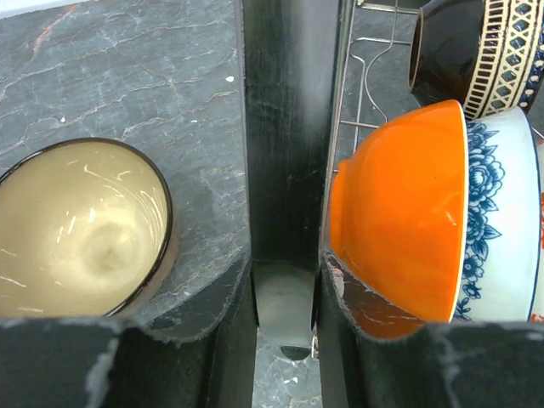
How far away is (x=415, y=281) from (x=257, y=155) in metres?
0.08

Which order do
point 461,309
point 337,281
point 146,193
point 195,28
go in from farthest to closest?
point 195,28 → point 146,193 → point 461,309 → point 337,281

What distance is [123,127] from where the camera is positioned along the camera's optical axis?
1.106 ft

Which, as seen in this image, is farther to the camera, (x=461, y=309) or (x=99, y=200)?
(x=99, y=200)

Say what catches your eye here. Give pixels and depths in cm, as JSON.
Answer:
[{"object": "orange bowl", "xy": [402, 212], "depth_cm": 13.7}]

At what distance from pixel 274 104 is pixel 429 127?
9.6 cm

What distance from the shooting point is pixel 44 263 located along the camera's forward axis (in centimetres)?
26.5

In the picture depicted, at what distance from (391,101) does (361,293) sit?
273mm

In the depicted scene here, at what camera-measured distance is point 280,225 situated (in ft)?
0.32

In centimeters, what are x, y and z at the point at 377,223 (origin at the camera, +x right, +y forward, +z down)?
(4.2, 14.3, 0.8)

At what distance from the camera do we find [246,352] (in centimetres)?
9.4

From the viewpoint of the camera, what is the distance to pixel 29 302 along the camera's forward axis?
0.24 meters

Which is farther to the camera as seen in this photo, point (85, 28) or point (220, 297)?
point (85, 28)

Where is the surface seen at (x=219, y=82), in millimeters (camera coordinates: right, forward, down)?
(-49, 348, -114)

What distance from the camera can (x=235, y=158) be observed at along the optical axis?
31.5cm

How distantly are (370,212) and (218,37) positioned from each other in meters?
0.30

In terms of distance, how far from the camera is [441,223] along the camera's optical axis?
5.06 inches

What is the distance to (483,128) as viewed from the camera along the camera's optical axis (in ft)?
0.50
